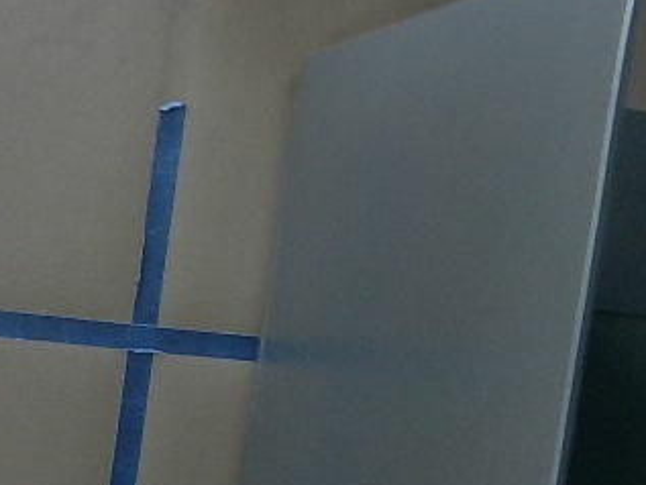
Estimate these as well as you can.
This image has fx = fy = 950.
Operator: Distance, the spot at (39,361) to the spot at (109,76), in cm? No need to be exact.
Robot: 11 centimeters or so.
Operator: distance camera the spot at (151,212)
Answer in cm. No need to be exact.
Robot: Roughly 35 centimeters from the viewpoint.
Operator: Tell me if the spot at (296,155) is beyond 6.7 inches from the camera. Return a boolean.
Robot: True
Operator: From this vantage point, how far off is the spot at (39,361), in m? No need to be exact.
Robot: About 0.35 meters.
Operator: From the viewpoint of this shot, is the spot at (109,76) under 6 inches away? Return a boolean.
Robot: False
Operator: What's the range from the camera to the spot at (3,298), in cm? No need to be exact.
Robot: The depth is 34 centimeters.
